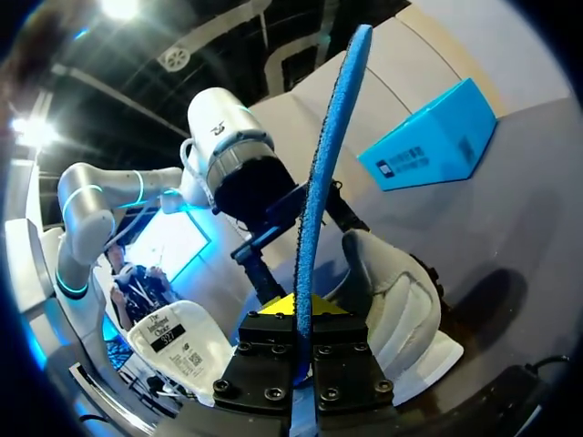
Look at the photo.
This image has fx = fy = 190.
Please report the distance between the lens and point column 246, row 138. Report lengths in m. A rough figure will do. Approximately 0.20 m.
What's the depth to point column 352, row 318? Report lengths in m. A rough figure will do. 0.08 m from the camera.
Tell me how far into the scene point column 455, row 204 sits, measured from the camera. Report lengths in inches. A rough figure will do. Roughly 9 in from the viewpoint.
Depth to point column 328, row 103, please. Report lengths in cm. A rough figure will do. Somewhere near 166 cm.
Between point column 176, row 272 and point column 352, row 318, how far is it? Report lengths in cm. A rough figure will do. Approximately 215 cm.
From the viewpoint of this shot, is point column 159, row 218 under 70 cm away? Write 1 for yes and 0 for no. 0
